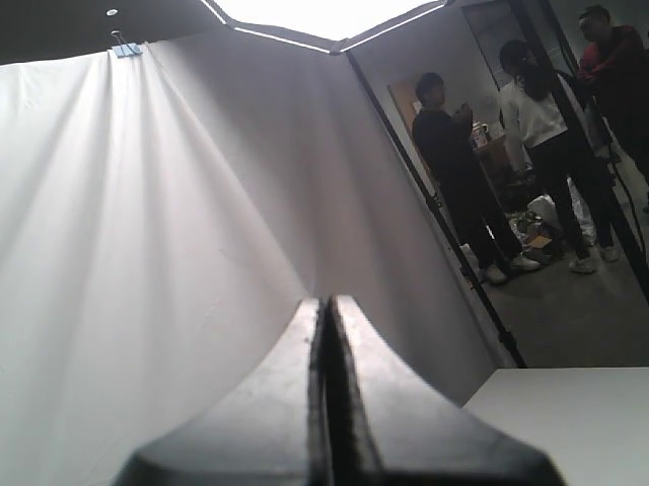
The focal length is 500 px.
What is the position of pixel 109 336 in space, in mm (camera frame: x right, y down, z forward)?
(-292, 159, 688)

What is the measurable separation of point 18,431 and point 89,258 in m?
0.237

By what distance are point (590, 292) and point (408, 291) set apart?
1984 mm

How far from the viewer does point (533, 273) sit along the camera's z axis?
10.043 ft

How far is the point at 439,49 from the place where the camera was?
3151mm

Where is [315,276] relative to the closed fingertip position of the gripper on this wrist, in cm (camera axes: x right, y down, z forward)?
(-1.3, 6.4, 72.5)

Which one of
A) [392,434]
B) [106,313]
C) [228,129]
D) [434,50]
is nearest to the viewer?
[392,434]

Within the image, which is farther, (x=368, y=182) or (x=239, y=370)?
(x=368, y=182)

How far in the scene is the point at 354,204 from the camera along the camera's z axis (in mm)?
940

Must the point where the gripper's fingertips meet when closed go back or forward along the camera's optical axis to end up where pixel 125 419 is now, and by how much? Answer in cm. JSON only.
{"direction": "forward", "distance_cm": 53.8}

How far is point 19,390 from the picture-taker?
616 millimetres

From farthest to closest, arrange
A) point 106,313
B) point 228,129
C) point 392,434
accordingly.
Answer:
point 228,129 → point 106,313 → point 392,434

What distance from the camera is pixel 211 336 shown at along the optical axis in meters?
0.741

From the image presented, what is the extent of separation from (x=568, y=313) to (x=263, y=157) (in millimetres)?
2003

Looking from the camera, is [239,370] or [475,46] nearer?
[239,370]

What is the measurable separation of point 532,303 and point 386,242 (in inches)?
80.73

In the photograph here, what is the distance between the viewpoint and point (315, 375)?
8.1 cm

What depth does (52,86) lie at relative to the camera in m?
0.876

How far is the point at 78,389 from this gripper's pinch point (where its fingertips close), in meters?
0.641

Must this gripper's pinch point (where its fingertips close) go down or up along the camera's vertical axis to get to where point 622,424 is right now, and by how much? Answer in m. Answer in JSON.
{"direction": "down", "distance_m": 0.208}

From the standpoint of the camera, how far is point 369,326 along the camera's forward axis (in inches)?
3.86

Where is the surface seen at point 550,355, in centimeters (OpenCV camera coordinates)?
(95.0, 56.7, 210.4)

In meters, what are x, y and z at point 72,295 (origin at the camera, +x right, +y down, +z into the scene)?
(-0.345, 0.103, 0.694)

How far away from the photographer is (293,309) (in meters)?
0.807

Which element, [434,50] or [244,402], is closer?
[244,402]

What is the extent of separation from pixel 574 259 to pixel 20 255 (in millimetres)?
2845

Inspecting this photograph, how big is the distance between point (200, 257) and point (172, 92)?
14.02 inches
